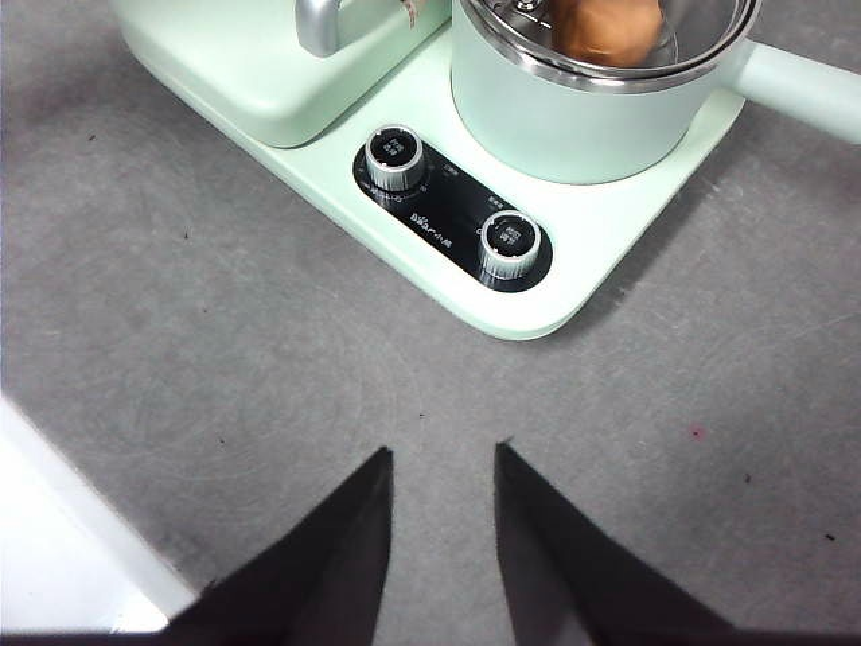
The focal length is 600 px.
1. what correction lines the end effector up with the orange-brown wrinkled potato? horizontal and vertical
Round it. Reply in plain English.
Relative to where the gripper currently aims, the orange-brown wrinkled potato lies 0.08 meters right and 0.10 meters up.
2. Would the gripper still be short of the orange-brown wrinkled potato after advancing 0.51 meters in the direction it points?
No.
